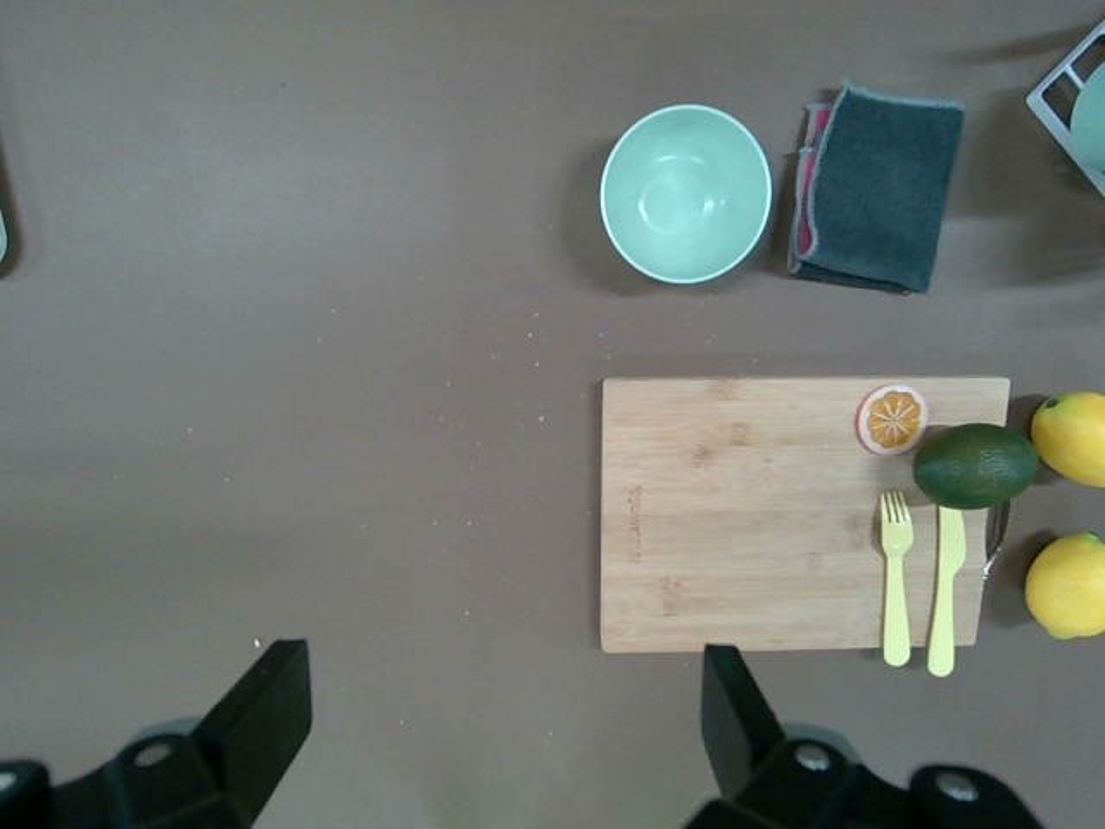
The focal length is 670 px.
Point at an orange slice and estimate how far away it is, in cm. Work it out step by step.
Pixel: (891, 418)
Endpoints: (857, 420), (928, 420)
Size in the image = 928 - 857 = 71 px
Actual size ≈ 5.7 cm
Depth = focal length · actual size / size in the image = 670 · 5.7 / 71 = 53.8 cm
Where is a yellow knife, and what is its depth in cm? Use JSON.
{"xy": [953, 539], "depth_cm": 55.4}
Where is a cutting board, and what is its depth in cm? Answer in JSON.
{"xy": [743, 484], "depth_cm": 54.4}
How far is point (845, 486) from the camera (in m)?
0.545
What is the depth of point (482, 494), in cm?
55.9
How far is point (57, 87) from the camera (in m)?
0.496
